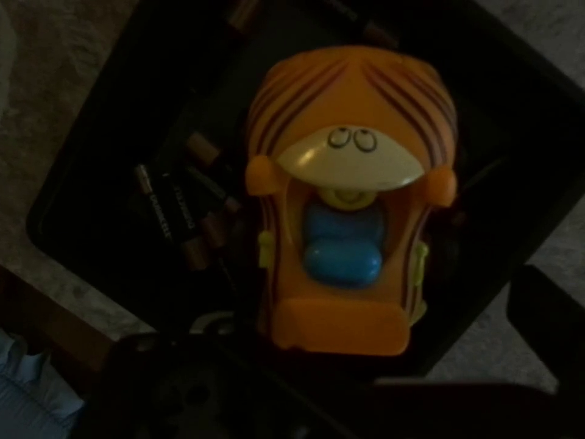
Edge to edge, how wide is the chunky toy car? Best guess: 6.9 cm.
